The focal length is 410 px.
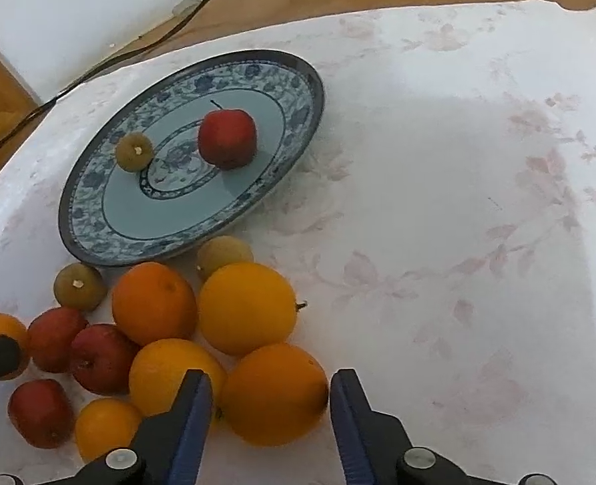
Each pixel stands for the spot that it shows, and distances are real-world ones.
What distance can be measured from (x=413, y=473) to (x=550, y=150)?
0.159m

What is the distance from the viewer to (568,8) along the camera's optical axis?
240 mm

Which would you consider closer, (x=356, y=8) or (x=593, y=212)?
(x=593, y=212)

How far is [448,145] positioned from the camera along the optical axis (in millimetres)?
184

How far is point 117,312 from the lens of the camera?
15.4cm

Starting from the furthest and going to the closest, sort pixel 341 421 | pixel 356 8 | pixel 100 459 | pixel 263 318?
1. pixel 356 8
2. pixel 263 318
3. pixel 341 421
4. pixel 100 459

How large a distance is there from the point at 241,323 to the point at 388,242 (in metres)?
0.069

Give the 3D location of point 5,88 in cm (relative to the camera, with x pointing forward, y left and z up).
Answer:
(41.5, 37.8, 21.5)

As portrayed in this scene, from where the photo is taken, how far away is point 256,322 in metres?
0.136

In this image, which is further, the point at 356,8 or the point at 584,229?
the point at 356,8

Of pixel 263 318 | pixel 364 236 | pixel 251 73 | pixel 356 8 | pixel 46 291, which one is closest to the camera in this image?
pixel 263 318

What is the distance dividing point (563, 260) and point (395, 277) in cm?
6.8

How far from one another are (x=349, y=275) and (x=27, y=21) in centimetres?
51.5

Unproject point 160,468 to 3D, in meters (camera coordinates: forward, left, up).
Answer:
(0.071, 0.027, -0.045)

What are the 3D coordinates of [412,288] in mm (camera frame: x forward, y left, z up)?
(150, -43, -17)

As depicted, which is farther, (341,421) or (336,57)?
(336,57)

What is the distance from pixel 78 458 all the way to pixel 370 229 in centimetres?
16.6

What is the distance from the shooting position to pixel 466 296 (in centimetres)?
14.1

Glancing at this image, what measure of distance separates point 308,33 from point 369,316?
24.8 centimetres

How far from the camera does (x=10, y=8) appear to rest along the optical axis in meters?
0.359

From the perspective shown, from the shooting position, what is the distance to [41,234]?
0.257m

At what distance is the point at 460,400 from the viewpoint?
0.121 meters

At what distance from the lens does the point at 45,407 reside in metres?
0.142
